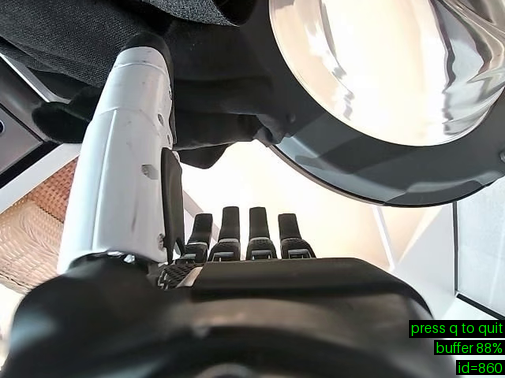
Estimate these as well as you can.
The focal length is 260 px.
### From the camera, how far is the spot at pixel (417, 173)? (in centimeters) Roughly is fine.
About 22cm.

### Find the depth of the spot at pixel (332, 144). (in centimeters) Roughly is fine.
About 21cm.

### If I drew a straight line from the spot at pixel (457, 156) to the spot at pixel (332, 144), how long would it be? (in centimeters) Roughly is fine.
About 11cm.

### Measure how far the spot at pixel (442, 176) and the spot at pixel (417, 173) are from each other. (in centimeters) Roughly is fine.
About 2cm.

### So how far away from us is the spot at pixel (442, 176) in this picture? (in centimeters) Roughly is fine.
About 22cm.

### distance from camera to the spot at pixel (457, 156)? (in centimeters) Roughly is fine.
About 22cm.

